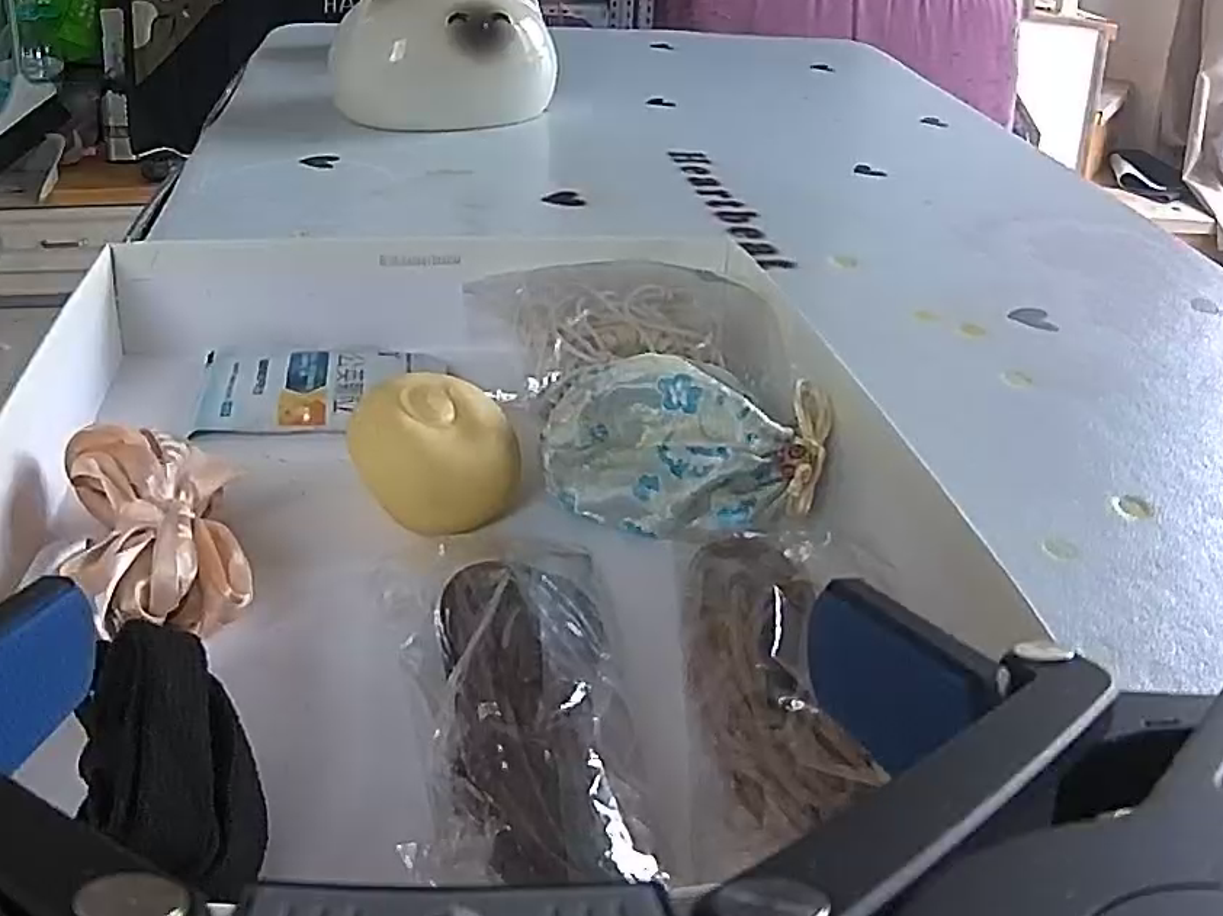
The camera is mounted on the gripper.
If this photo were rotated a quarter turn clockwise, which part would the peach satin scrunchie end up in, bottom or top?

top

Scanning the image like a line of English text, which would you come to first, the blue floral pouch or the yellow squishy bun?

the yellow squishy bun

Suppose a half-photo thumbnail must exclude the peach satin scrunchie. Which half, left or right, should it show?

right

